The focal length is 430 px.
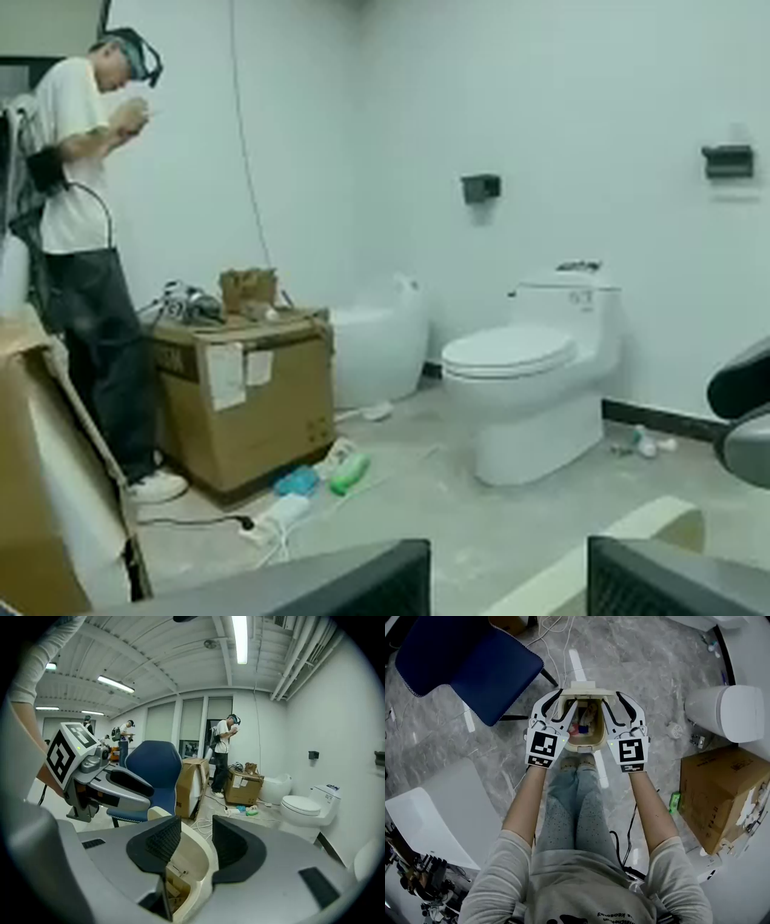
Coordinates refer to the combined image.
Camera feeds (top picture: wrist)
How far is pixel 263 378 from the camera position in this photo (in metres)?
1.406

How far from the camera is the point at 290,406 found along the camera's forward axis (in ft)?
4.884

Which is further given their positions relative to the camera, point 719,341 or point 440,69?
point 440,69

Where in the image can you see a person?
[78, 269]

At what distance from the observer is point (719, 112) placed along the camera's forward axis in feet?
4.001

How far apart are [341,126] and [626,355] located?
2.260m

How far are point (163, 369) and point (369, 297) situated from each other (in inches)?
48.55

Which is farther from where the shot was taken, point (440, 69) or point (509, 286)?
point (440, 69)

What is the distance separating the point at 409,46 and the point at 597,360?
7.194 feet

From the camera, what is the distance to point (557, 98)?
1.762m

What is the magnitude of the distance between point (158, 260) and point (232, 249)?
41.0cm

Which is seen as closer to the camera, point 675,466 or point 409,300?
point 675,466

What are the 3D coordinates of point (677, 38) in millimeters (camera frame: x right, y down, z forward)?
(1073, -1110, 1298)

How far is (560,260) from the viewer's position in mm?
1854

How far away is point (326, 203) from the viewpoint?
283.2cm

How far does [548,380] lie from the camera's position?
123.0cm

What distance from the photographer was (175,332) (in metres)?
1.347

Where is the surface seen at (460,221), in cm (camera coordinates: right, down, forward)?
(39.4, -47.6, 230.9)
